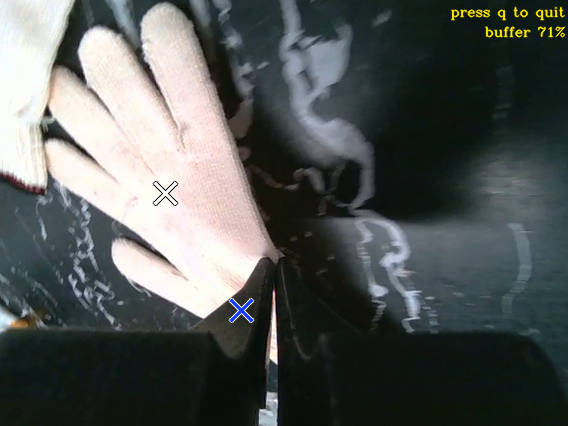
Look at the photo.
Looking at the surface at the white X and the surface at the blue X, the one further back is the surface at the white X.
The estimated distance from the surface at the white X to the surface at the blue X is 10.7 centimetres.
